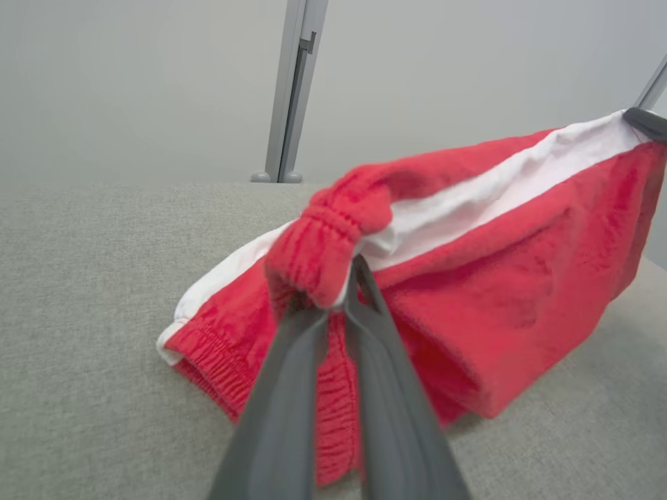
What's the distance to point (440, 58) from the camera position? 65.5 cm
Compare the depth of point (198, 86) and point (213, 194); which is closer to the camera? point (213, 194)
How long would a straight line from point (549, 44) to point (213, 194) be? 81.7 cm
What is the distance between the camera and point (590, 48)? 76.0 cm
